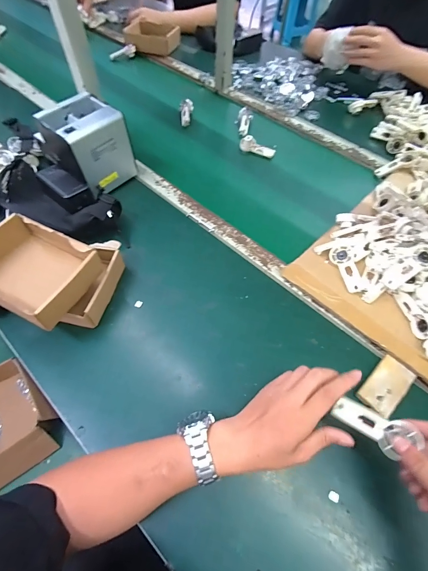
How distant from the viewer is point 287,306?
1.681ft

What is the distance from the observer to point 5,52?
3.731 ft

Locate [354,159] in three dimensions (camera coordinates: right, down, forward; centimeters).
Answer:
(36.3, -32.6, 75.7)

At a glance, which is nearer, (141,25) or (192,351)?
(192,351)

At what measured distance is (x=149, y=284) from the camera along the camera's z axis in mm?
536

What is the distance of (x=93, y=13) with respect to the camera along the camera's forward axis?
120.8cm

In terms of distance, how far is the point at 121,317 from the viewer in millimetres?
510

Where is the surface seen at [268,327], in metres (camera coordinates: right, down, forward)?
(0.095, 0.073, 0.506)

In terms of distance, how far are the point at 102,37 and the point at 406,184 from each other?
132.0cm

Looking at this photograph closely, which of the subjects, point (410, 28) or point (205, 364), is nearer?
point (205, 364)

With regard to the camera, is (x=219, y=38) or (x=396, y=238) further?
(x=219, y=38)

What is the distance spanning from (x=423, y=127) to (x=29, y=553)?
1080 millimetres

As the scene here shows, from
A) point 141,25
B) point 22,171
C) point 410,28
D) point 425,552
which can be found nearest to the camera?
point 425,552

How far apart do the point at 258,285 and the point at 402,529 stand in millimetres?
390

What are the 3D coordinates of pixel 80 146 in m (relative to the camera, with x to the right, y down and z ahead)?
(-0.250, -0.260, 0.546)

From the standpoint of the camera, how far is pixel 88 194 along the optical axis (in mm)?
611

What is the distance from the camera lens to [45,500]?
0.320m

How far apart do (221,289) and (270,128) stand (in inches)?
21.40

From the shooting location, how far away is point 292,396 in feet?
1.144

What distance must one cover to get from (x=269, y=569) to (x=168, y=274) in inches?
17.13

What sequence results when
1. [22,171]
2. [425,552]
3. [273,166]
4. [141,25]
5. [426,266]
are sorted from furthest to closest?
[141,25] > [273,166] > [22,171] > [426,266] > [425,552]

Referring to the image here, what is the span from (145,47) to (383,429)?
1333 millimetres

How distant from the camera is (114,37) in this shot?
47.62 inches
